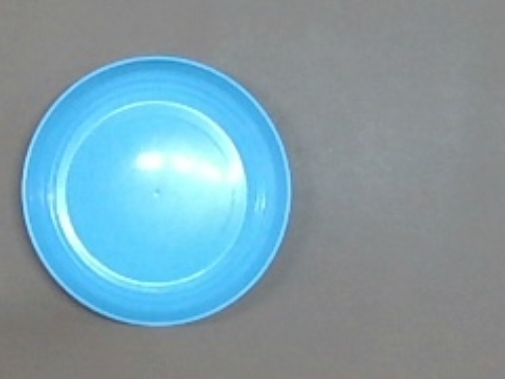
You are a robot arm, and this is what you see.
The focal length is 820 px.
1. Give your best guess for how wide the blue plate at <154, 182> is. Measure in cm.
19.5 cm.
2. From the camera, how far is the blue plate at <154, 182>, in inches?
24.2 in.
